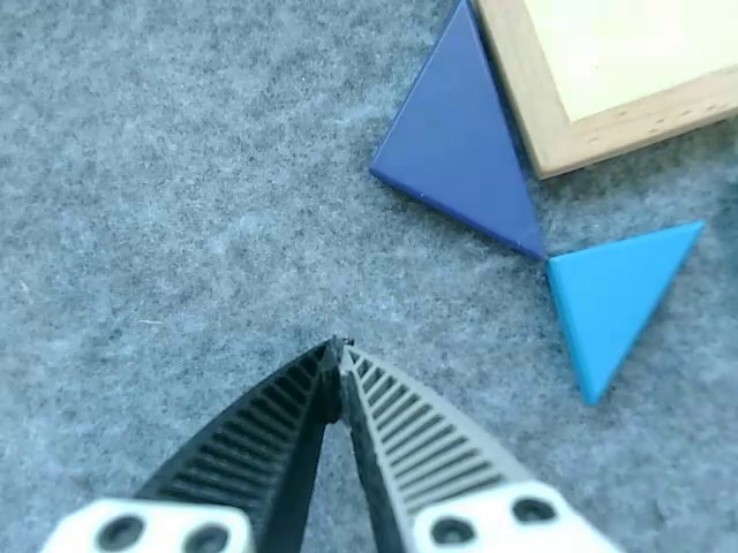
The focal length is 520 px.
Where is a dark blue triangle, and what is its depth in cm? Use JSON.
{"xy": [446, 152], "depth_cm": 12.2}
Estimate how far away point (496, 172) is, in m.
0.12
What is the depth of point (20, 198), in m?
0.15
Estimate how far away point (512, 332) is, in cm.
12.6
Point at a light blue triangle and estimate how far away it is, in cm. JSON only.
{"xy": [608, 287], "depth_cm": 11.4}
